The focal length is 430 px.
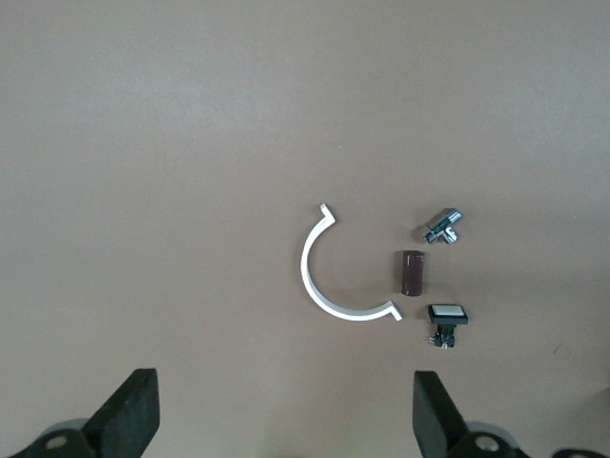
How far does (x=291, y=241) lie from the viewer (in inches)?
24.93

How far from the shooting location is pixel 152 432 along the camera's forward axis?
148 mm

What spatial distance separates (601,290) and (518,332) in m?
0.130

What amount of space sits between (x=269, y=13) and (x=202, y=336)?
18.77 inches

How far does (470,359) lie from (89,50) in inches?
27.87

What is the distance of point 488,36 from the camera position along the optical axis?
1.842 feet

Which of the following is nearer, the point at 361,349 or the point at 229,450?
the point at 361,349

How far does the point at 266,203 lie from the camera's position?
625mm

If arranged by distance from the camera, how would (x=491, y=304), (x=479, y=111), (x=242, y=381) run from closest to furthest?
(x=479, y=111), (x=491, y=304), (x=242, y=381)

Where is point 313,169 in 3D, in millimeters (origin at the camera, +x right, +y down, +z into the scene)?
(12, -84, 611)

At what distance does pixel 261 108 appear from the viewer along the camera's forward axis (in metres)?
0.600

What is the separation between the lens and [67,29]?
598 millimetres

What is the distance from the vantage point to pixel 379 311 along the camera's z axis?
2.057 ft

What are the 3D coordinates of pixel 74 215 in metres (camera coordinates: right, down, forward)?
(-0.344, -0.021, 0.649)

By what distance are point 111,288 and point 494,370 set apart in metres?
0.599

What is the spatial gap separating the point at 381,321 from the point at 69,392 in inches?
20.45

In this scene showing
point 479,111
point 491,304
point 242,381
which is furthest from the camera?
point 242,381

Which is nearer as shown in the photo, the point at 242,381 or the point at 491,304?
the point at 491,304

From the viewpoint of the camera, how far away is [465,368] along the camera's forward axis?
0.652m

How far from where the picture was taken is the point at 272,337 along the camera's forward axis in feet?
2.180

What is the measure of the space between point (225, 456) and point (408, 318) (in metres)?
0.380

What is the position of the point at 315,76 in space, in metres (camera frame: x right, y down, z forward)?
(0.015, -0.207, 0.587)

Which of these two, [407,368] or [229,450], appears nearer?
[407,368]
